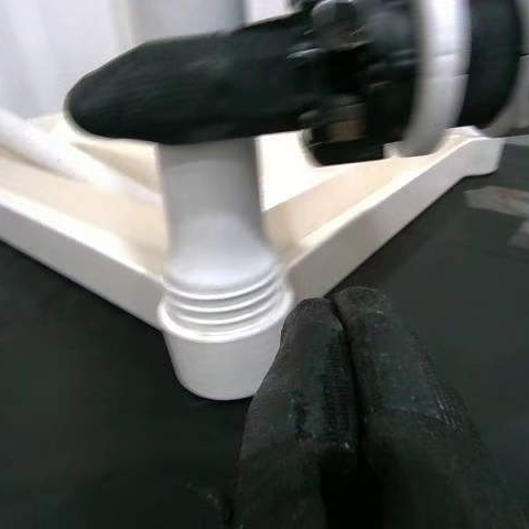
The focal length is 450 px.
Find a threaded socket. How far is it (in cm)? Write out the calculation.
Pixel: (222, 298)
Endpoints: (164, 277), (280, 264)
Size in the image = sqrt((280 - 164)^2 + (277 - 264)^2) = 117 px
Actual size ≈ 4.1 cm
Depth = focal length * actual size / size in the image = 450 * 4.1 / 117 = 15.8 cm
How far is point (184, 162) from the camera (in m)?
0.13
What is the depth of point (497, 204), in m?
0.34
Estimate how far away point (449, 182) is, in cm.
36.2
